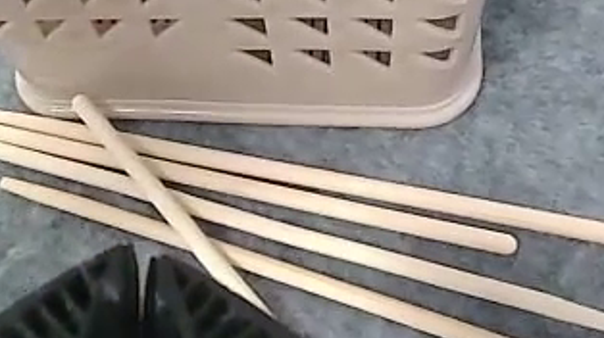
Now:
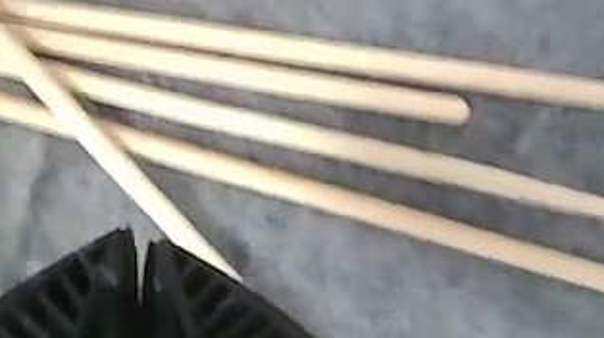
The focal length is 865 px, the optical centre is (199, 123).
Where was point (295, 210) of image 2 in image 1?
[369, 320]
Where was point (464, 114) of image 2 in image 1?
[512, 245]
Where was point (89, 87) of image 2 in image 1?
[204, 210]
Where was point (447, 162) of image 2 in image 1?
[499, 286]
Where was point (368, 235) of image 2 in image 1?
out of view
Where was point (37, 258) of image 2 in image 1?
out of view
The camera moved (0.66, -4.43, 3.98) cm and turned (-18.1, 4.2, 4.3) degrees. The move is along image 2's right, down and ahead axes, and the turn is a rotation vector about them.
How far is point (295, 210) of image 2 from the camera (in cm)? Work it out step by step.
Same point in image 1: (369, 320)
Lens distortion: small
Corrected for the turn = (369, 320) rotated by (18.1, -4.2, -4.3) degrees = (305, 32)
Parallax in y = 32 - 210 = -178 px
Pixels from centre = 32 - 123 = -91 px
Depth = (focal length * move down - pixels from centre * move ahead) / parallax = (865 * (-4.43) - (-91) * 3.98) / (-178) = (-3831.95 - (-362.18)) / (-178) = -3469.77 / (-178) = 19.5 cm
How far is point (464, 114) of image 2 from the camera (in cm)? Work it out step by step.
Same point in image 1: (512, 245)
Lens distortion: small
Corrected for the turn = (512, 245) rotated by (18.1, -4.2, -4.3) degrees = (442, -51)
Parallax in y = -51 - 114 = -165 px
Pixels from centre = -51 - 123 = -174 px
Depth = (focal length * move down - pixels from centre * move ahead) / parallax = (865 * (-4.43) - (-174) * 3.98) / (-165) = (-3831.95 - (-692.52)) / (-165) = -3139.43 / (-165) = 19.0 cm
